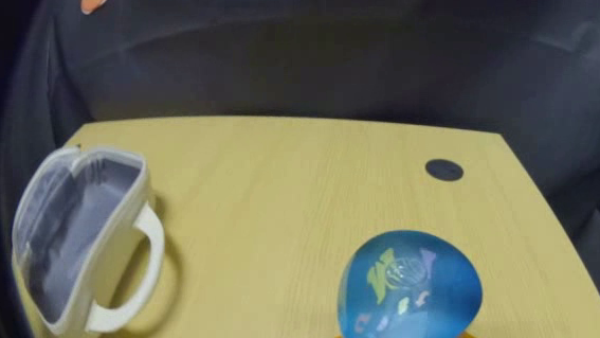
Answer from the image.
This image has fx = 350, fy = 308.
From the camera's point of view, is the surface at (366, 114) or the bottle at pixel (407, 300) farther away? surface at (366, 114)
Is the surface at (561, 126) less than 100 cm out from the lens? yes
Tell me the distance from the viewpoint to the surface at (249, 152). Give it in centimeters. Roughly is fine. 51
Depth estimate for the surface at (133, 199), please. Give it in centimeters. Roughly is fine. 31
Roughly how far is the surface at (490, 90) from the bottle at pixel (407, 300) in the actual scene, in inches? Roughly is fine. 25
